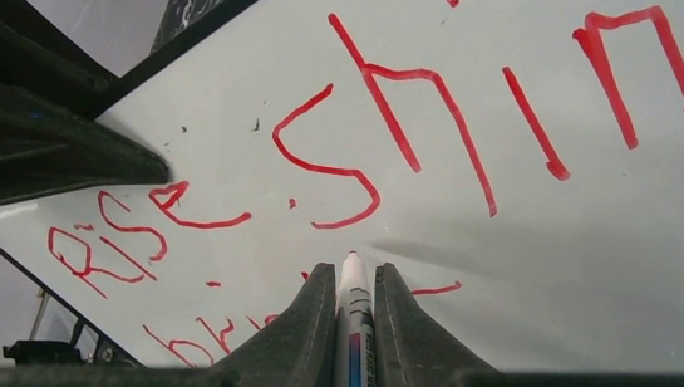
Question: What depth does the camera see the spot at (112, 106) at? Reply in plain English.
Answer: It's roughly 21.0 cm from the lens.

Question: In this picture, how far from the camera is the spot at (6, 112)? Reply in plain English.
Answer: The depth is 18.2 cm.

Question: Which is the far one, the spot at (188, 191) or the spot at (603, 109)? Reply in plain English.
Answer: That would be the spot at (188, 191).

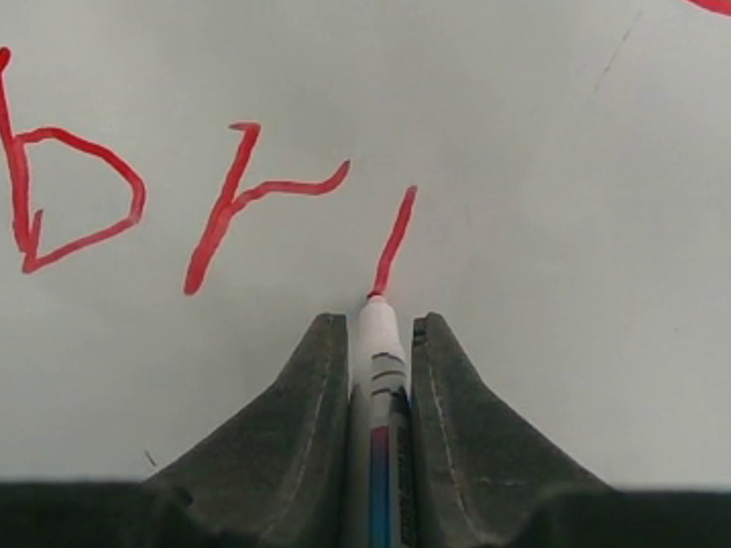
Question: What depth does the camera see the spot at (137, 133) at? Reply in plain English.
Answer: It's roughly 18.2 cm from the lens.

Question: In this picture, how far from the camera is the spot at (247, 463)? Reply in plain English.
Answer: The depth is 8.5 cm.

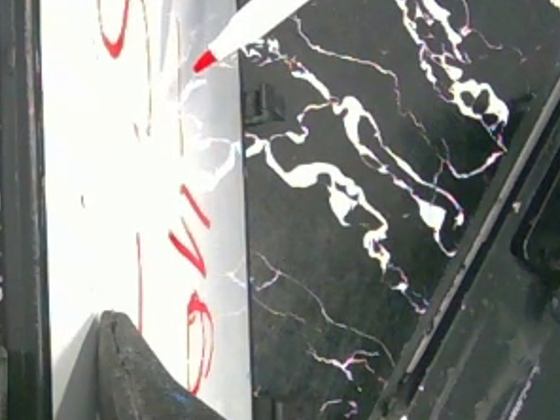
Question: What depth does the camera see the spot at (271, 388) at? Reply in plain English.
Answer: It's roughly 42.9 cm from the lens.

Question: In this picture, how far from the camera is the spot at (432, 385)? Reply in plain English.
Answer: The depth is 48.7 cm.

